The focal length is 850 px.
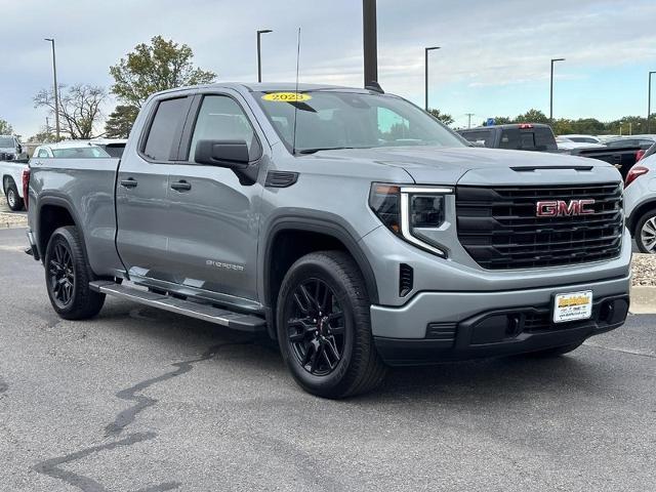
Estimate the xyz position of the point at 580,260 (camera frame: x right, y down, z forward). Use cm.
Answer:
(149, 9, 502)

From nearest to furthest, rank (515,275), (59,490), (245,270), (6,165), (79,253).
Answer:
(59,490), (515,275), (245,270), (79,253), (6,165)

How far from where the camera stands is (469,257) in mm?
4586

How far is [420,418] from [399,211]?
1.18 meters

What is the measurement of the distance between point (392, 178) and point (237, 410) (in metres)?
1.62

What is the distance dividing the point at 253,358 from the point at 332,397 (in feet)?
4.37

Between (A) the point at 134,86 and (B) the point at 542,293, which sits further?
(A) the point at 134,86

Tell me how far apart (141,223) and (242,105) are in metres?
1.39

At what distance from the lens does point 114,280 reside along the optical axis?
24.4 feet

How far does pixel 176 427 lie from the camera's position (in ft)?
15.2

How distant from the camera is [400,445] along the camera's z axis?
4.32 m

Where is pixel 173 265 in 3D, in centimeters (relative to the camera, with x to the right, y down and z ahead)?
(-115, 15, 635)

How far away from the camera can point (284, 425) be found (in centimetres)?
464

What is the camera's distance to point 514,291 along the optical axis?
15.1ft

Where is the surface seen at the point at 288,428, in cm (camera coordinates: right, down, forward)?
(-21, 99, 458)

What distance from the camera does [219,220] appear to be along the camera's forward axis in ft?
18.9

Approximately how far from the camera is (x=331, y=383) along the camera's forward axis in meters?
4.98

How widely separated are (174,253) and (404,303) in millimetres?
2323

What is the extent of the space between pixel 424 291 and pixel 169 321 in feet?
12.6

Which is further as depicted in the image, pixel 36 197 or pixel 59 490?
pixel 36 197

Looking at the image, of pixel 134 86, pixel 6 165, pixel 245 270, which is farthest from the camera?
pixel 134 86

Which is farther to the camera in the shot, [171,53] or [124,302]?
[171,53]

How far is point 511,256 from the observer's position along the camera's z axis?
4695 mm
